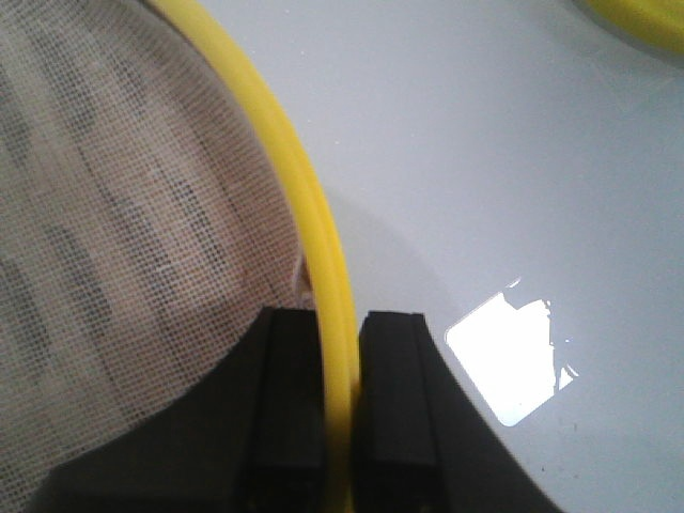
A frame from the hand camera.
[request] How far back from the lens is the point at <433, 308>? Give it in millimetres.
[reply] 231 mm.
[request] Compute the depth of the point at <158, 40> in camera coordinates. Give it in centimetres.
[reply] 13.8 cm.
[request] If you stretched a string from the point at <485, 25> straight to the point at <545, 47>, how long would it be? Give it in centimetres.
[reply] 3.1 cm.
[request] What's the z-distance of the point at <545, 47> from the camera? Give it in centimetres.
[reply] 25.0 cm.
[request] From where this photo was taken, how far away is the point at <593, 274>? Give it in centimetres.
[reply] 24.1 cm.
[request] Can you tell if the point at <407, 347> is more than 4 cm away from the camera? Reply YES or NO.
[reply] YES.
